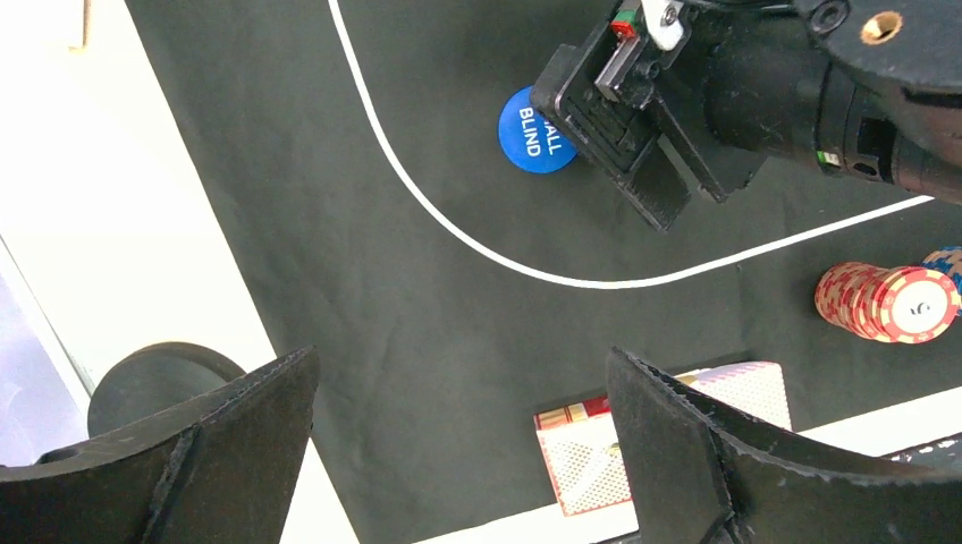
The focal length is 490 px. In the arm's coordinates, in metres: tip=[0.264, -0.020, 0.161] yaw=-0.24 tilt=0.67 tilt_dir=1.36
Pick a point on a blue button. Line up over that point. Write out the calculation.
Blue button: at (539, 150)
Going straight down, the gripper lands at: (478, 272)
Gap right in the picture ≈ 0.035 m
Gap up in the picture ≈ 0.072 m
Picture right, in the arm's axes = (cos(yaw), sin(yaw)) = (cos(-0.24), sin(-0.24)) = (0.971, -0.238)
Picture up, in the arm's axes = (-sin(yaw), cos(yaw)) = (0.238, 0.971)
Move = gap right * picture right + gap up * picture up = 0.035 * (0.971, -0.238) + 0.072 * (0.238, 0.971) = (0.051, 0.062) m
New position = tip + move = (0.264, -0.020) + (0.051, 0.062) = (0.315, 0.042) m
Length of the move = sqrt(0.051^2 + 0.062^2) = 0.080 m
Lined up before moving (within 0.02 m)? 0.080 >= 0.02, so no
